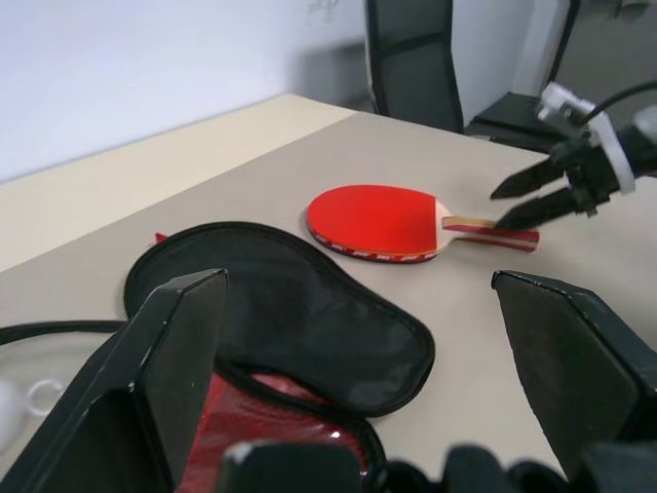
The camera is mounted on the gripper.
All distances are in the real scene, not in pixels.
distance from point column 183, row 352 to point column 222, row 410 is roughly 20.3 centimeters
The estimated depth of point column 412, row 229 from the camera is 43.6 centimeters.
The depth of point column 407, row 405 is 27.3 centimeters.
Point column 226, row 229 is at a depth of 42.8 centimeters.
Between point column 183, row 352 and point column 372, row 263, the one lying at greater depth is point column 372, row 263.
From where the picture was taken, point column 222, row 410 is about 25.3 centimeters away.
